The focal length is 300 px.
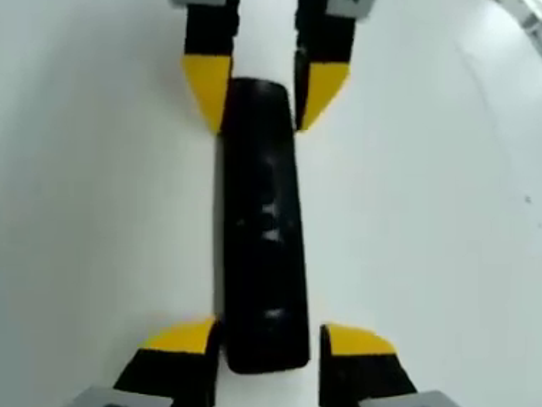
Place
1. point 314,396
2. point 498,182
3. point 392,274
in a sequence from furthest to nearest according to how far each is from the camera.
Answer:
1. point 498,182
2. point 392,274
3. point 314,396

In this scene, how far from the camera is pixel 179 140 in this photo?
15.2cm

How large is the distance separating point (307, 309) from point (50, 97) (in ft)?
0.59

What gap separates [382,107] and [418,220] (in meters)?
0.09

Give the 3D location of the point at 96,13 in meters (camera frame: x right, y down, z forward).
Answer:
(-0.129, -0.137, 0.163)

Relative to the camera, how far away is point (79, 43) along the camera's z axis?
0.15m

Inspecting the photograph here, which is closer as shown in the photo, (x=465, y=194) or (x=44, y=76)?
(x=44, y=76)

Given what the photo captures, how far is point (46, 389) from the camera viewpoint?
0.09 metres

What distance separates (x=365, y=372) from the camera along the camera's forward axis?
72 millimetres

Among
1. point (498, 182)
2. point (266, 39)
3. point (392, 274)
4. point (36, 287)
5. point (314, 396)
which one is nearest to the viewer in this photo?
point (36, 287)

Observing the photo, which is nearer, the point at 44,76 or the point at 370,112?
the point at 44,76

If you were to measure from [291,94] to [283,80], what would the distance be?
0.01m

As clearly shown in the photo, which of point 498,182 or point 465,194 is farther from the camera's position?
point 498,182

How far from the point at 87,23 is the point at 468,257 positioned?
1.068ft

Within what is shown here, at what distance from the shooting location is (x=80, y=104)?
14.1 centimetres

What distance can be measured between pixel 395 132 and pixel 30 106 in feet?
0.80

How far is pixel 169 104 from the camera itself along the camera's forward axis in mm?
157

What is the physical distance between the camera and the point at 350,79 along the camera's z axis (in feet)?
0.68

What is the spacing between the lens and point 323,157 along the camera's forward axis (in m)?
0.17

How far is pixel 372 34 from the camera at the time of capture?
0.787 ft

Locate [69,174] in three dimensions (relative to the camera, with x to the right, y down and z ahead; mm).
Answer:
(-102, -12, 128)

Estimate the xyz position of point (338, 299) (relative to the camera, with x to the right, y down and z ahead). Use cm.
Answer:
(3.5, 5.0, 15.0)

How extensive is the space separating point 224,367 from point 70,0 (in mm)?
274
